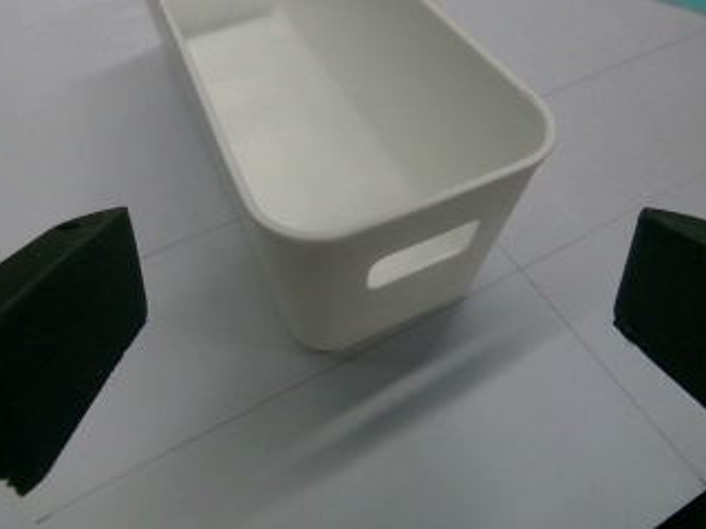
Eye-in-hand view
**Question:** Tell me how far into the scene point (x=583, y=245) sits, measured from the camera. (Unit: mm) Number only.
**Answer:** 235

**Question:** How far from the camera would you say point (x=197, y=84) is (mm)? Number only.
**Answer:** 154

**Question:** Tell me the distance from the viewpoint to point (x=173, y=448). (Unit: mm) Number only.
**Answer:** 184

